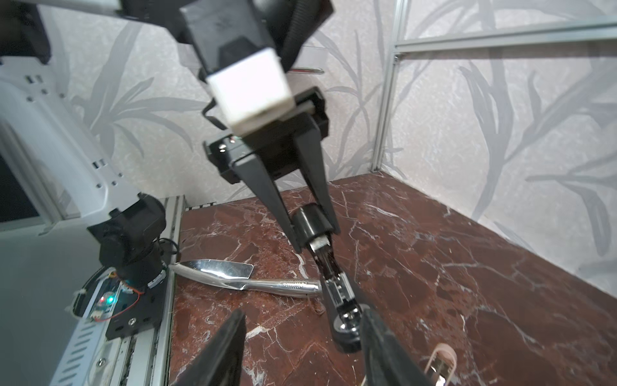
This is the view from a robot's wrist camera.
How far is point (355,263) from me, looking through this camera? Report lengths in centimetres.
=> 44.3
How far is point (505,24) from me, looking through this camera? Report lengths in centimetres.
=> 47.9
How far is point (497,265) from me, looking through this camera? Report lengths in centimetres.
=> 44.1
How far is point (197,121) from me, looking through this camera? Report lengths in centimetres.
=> 61.8
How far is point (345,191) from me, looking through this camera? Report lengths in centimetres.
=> 70.2
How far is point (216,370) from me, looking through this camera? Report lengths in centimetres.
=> 6.3
